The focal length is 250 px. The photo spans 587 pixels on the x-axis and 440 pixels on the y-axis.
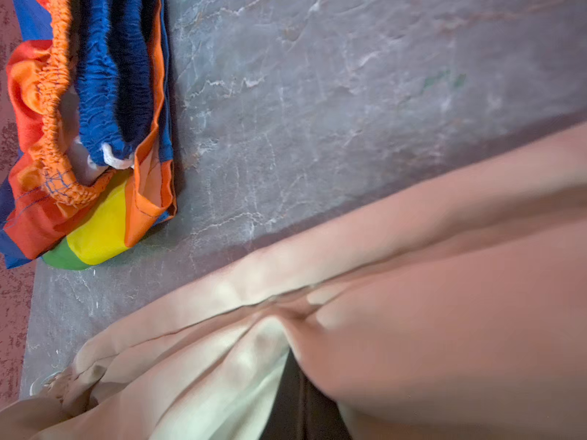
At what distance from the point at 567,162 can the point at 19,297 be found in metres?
0.665

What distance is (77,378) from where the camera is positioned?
0.552 feet

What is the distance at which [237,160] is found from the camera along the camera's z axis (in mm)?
132

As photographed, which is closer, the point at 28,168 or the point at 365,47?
the point at 365,47

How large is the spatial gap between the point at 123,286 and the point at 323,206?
0.192 metres

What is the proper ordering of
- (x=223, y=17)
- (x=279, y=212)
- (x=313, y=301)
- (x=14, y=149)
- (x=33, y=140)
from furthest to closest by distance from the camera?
(x=14, y=149), (x=33, y=140), (x=223, y=17), (x=279, y=212), (x=313, y=301)

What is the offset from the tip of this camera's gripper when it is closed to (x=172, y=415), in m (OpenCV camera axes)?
(-0.051, 0.027, 0.009)

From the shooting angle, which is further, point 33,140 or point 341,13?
point 33,140

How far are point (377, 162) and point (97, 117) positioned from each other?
0.530ft

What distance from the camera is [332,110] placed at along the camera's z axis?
0.100 meters

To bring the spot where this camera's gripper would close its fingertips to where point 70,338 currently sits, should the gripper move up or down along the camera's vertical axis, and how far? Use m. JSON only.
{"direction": "down", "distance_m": 0.072}

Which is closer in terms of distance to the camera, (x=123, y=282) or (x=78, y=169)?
(x=78, y=169)

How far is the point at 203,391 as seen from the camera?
0.100m

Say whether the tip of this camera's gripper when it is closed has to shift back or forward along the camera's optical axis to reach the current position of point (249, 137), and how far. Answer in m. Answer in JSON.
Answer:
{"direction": "forward", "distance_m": 0.032}

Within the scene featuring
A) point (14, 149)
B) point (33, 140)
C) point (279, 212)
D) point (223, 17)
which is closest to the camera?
point (279, 212)

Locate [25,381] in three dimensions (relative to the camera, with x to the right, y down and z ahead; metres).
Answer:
(-0.406, 0.229, 0.392)

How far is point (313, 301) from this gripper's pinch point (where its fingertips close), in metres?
0.022

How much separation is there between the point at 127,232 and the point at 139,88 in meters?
0.088

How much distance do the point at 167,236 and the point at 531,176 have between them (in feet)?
0.599

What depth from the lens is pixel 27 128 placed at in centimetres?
18.0

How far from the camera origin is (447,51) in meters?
0.076

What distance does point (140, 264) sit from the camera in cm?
19.1

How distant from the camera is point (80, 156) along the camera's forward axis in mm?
153

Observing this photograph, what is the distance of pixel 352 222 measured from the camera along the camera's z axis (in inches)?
3.37

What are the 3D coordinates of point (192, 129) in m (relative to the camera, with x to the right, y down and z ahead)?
(-0.064, -0.054, 0.158)

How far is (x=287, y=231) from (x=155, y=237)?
0.383ft

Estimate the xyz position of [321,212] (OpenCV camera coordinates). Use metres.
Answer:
(0.011, -0.003, 0.101)
